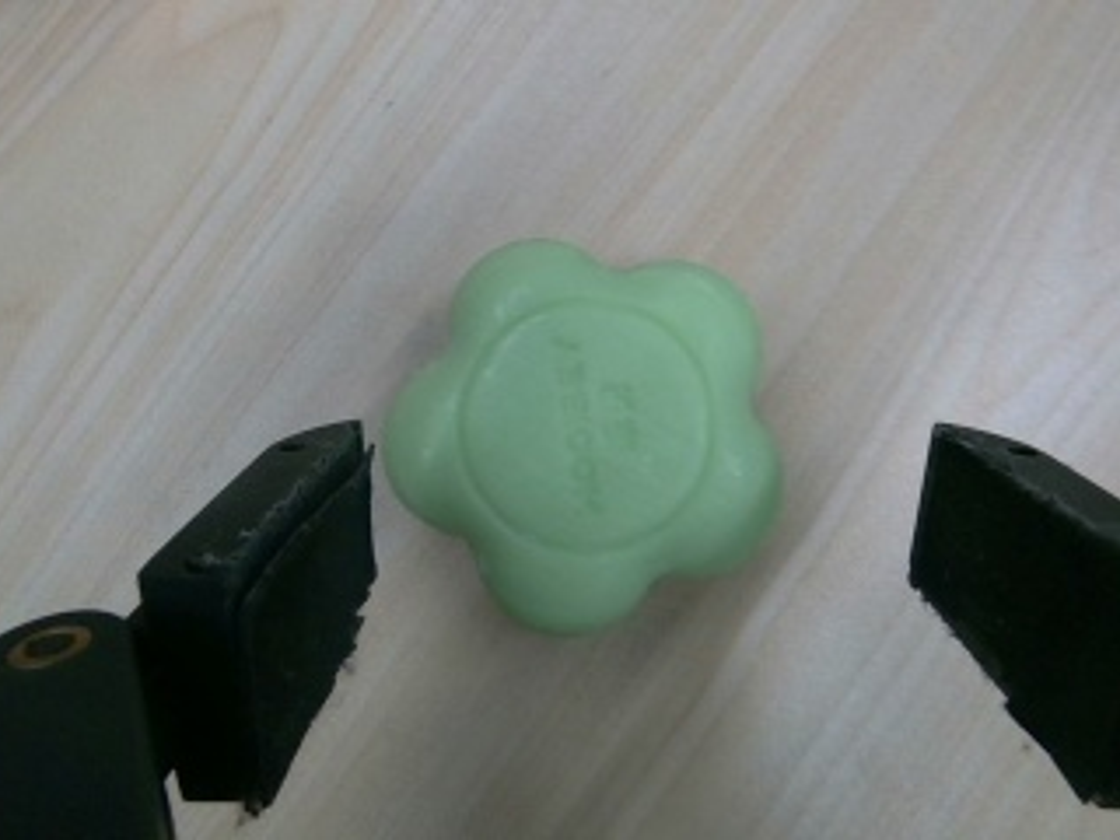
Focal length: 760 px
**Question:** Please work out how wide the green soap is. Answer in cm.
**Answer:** 6 centimetres.

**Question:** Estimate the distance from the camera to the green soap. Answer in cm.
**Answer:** 11 centimetres.

